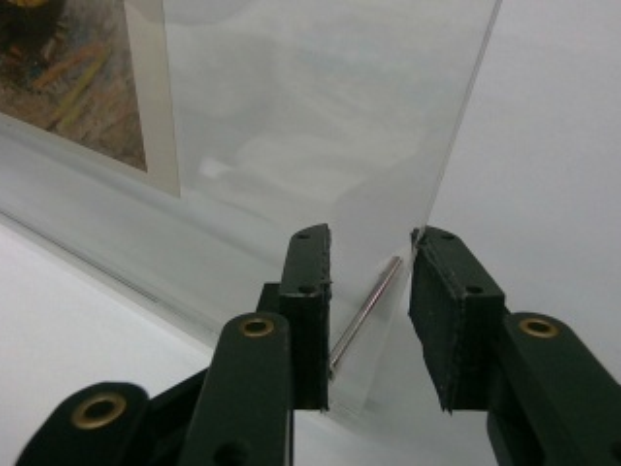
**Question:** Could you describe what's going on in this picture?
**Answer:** Two dark gripper jaws reach in over a clear, see-through sheet on a white surface. A thin, shiny metal rod can be seen between the jaws, near a corner of the sheet. At the upper left is part of a colourful picture with a pale border.

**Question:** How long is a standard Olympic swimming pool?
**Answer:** A standard Olympic swimming pool is 50 metres long.

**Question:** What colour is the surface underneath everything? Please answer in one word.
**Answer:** White

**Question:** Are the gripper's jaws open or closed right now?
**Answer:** They are open.

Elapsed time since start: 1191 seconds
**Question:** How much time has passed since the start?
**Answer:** 1191 seconds

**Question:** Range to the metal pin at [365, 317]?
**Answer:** 6.6in

